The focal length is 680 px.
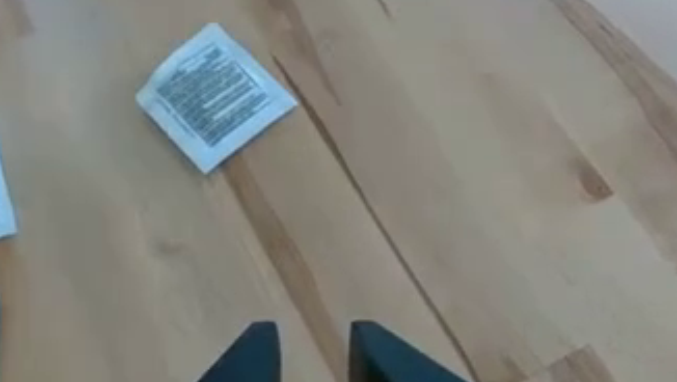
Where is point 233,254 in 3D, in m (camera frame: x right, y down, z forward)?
(-0.041, 0.025, 0.260)

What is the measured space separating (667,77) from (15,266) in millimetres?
277

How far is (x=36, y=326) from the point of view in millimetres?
245

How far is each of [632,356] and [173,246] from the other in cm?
17.3

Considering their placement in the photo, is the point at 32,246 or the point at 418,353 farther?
the point at 32,246

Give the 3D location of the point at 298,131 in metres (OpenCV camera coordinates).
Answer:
(-0.018, -0.024, 0.284)

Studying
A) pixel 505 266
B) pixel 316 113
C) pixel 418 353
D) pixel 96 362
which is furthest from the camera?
pixel 316 113

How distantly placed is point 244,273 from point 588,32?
18.1 centimetres

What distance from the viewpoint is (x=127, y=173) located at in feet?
0.899

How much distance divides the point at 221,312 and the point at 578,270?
13.4 centimetres

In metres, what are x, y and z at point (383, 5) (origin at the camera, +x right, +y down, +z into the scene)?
(0.019, -0.082, 0.312)

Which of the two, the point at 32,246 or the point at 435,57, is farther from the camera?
the point at 435,57

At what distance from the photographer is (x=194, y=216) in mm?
267

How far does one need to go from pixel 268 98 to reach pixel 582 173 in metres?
0.130

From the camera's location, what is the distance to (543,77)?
297 millimetres

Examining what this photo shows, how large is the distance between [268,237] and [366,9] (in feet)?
0.382

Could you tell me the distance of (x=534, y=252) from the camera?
0.264 meters

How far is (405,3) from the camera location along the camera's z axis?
313mm

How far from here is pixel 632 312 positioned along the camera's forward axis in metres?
0.255

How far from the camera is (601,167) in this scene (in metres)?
0.280

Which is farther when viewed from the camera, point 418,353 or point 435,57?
point 435,57

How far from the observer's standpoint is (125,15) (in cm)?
30.8

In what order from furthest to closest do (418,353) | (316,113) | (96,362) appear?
(316,113), (96,362), (418,353)
